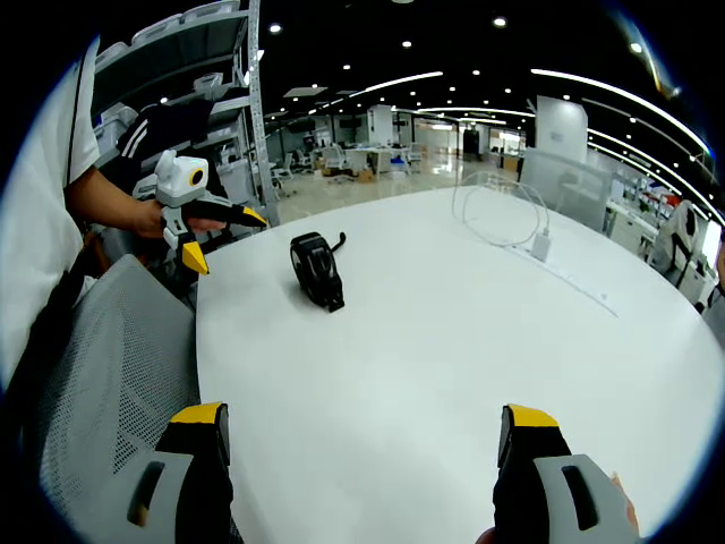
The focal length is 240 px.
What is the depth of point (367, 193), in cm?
340.8
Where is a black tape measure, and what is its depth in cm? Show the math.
Pixel: (313, 260)
Opposite edges: (316, 302), (318, 233)
Apparent size = √((318 − 316)² + (302 − 233)²) = 69 px
Actual size ≈ 9.4 cm
Depth = focal length × actual size / apparent size = 240 × 9.4 / 69 = 32.7 cm
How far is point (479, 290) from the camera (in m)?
0.324
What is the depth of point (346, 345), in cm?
26.0
